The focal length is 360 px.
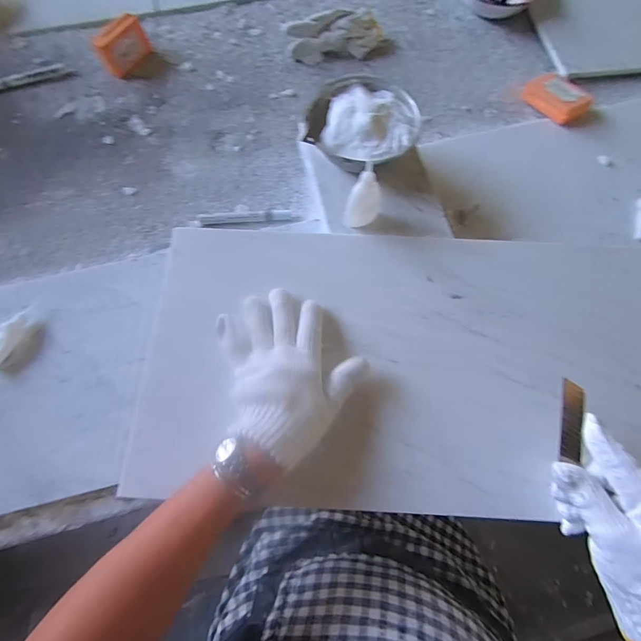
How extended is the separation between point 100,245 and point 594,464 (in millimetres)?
661

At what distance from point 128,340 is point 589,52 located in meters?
0.924

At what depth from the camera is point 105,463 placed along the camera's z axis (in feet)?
1.446

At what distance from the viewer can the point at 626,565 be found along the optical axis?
27.4 cm

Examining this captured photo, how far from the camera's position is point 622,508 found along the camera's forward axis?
0.297 m

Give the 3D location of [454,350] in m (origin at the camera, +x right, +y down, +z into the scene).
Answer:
(0.151, 0.034, 0.411)

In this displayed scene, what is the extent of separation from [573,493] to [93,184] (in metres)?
0.742

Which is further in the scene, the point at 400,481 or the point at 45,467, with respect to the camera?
the point at 45,467

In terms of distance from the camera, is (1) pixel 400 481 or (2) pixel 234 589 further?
(2) pixel 234 589

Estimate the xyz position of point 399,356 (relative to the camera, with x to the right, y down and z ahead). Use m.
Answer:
(0.091, 0.041, 0.415)

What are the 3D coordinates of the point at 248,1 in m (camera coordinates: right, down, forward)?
(-0.145, -0.640, 0.729)

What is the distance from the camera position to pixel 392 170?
479 millimetres

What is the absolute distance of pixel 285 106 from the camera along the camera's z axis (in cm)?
64.5

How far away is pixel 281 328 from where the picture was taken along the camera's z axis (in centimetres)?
38.8

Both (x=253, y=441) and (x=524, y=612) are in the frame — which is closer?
(x=253, y=441)

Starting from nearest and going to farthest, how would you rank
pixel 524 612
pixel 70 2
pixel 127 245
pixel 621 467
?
pixel 621 467
pixel 127 245
pixel 70 2
pixel 524 612

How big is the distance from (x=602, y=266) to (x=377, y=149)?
0.989ft

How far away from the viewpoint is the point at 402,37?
0.701 m

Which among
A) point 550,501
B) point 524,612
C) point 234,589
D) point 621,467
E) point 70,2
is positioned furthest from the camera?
point 524,612

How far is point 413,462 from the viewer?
0.385m

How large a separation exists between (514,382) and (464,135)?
0.456 meters

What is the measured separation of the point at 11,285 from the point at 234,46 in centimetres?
56.9

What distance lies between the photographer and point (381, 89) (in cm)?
48.7
